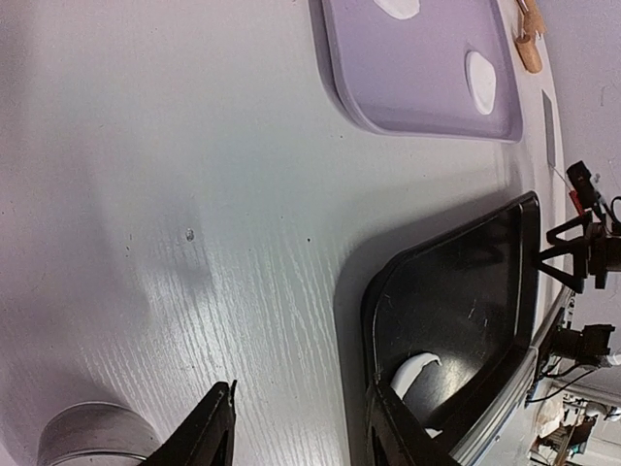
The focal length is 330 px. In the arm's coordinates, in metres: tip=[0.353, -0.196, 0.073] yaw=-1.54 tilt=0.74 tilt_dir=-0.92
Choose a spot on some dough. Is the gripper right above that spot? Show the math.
Dough: pixel (479, 70)
Spot straight below the gripper: (214, 334)
Offset right in the picture ≈ 0.257 m
Offset up in the picture ≈ 0.204 m
Picture right, in the arm's axes = (cos(yaw), sin(yaw)) = (cos(-1.54), sin(-1.54)) = (0.031, -1.000)
Picture up, in the arm's axes = (-sin(yaw), cos(yaw)) = (1.000, 0.031)
Move = offset right × picture right + offset up × picture up = 0.257 × (0.031, -1.000) + 0.204 × (1.000, 0.031) = (0.212, -0.251) m
Target = tip + move = (0.353, -0.196) + (0.212, -0.251) = (0.565, -0.447) m
Distance to move = √(0.212² + (-0.251)²) = 0.329 m
Lined up (within 0.02 m)? 0.329 ≥ 0.02, so no
